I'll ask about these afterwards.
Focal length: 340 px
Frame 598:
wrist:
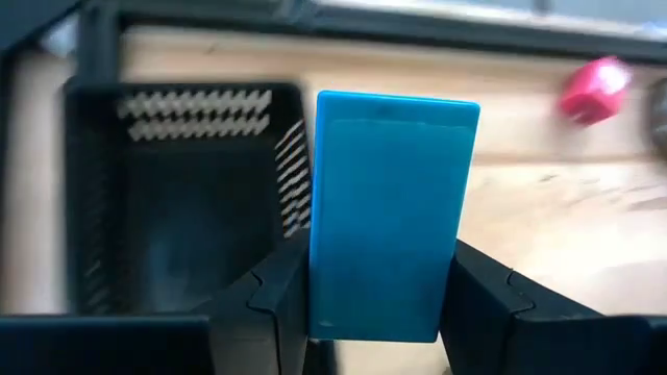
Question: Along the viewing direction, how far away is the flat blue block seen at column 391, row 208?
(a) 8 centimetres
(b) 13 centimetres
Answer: (a) 8 centimetres

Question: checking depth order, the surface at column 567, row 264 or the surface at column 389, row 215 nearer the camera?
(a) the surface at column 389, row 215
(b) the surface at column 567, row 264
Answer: (a) the surface at column 389, row 215

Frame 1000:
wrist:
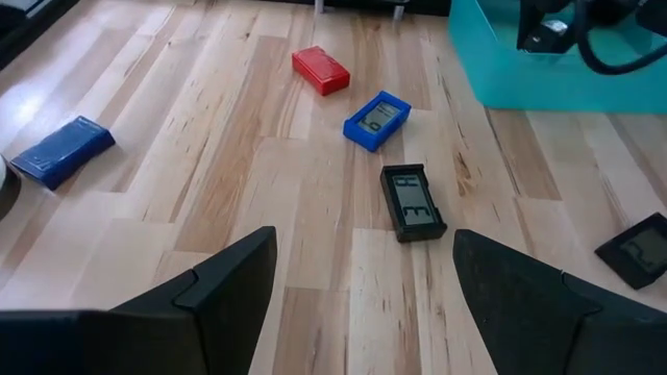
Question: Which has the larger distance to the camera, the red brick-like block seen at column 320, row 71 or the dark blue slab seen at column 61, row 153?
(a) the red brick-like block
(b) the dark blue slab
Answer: (a) the red brick-like block

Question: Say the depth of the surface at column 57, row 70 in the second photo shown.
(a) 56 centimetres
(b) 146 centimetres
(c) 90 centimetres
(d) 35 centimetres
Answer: (d) 35 centimetres

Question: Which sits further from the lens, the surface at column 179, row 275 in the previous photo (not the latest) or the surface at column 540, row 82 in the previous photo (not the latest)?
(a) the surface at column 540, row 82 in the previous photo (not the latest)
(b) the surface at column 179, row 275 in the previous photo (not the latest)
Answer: (a) the surface at column 540, row 82 in the previous photo (not the latest)

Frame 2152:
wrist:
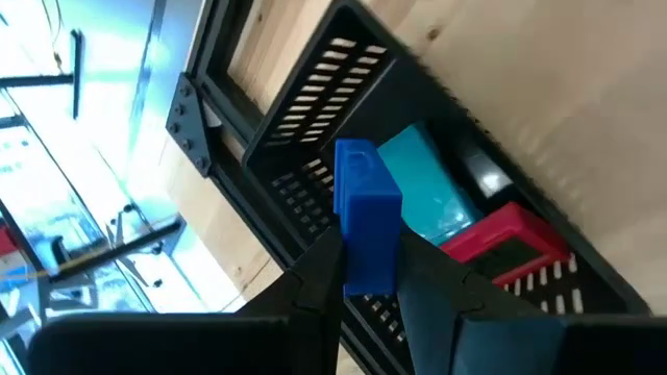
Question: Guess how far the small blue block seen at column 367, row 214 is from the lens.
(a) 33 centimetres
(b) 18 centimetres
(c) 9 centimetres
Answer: (c) 9 centimetres

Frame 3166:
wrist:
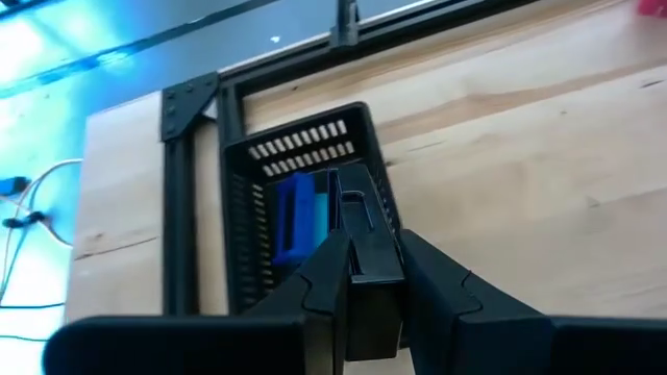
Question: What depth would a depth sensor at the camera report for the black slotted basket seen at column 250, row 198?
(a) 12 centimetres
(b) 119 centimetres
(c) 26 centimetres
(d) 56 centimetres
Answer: (c) 26 centimetres

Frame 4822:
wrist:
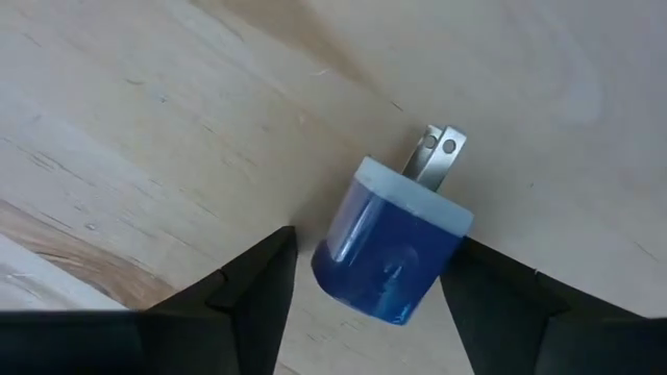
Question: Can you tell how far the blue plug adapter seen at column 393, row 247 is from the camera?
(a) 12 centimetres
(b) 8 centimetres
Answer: (b) 8 centimetres

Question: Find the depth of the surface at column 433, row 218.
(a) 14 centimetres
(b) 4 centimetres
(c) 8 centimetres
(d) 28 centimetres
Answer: (c) 8 centimetres

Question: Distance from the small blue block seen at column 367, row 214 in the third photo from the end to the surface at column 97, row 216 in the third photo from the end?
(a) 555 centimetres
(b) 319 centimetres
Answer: (b) 319 centimetres

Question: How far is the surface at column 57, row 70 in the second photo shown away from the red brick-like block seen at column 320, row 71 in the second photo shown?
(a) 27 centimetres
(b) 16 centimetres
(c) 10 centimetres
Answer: (a) 27 centimetres

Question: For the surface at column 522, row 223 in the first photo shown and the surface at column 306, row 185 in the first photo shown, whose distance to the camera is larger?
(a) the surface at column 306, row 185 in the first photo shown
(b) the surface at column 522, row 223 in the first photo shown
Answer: (b) the surface at column 522, row 223 in the first photo shown

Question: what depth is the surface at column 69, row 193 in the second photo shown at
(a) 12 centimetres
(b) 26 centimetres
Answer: (b) 26 centimetres

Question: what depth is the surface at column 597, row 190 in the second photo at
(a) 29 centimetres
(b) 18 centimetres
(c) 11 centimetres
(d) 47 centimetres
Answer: (a) 29 centimetres

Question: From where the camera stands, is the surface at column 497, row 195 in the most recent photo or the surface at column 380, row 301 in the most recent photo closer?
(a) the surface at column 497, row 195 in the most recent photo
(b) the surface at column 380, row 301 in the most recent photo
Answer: (b) the surface at column 380, row 301 in the most recent photo

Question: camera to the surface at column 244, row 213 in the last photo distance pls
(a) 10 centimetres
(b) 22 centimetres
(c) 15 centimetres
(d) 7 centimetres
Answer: (a) 10 centimetres

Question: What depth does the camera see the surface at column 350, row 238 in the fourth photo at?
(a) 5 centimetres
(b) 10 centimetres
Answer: (b) 10 centimetres

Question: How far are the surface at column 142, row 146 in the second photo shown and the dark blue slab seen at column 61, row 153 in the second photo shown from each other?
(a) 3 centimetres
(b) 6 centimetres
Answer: (b) 6 centimetres

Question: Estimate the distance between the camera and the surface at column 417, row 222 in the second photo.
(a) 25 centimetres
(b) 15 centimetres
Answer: (a) 25 centimetres

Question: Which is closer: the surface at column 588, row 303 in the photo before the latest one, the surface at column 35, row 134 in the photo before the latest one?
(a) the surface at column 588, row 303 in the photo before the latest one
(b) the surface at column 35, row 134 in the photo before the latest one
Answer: (a) the surface at column 588, row 303 in the photo before the latest one

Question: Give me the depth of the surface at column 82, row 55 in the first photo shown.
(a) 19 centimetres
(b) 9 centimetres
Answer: (a) 19 centimetres

